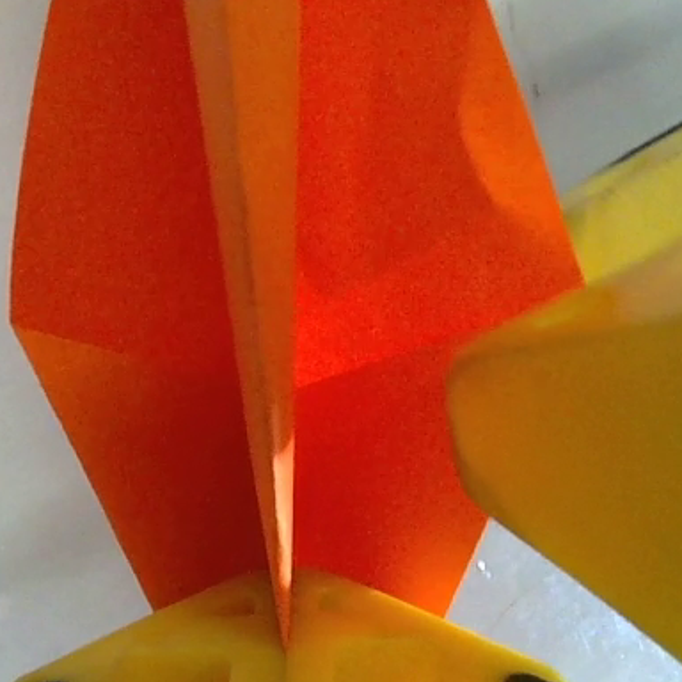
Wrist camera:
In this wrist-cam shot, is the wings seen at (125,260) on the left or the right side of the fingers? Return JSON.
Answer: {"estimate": "left"}
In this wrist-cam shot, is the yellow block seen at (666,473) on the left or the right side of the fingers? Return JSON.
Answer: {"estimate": "right"}
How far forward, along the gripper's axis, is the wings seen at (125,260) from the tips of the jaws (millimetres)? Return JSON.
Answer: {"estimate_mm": 13}
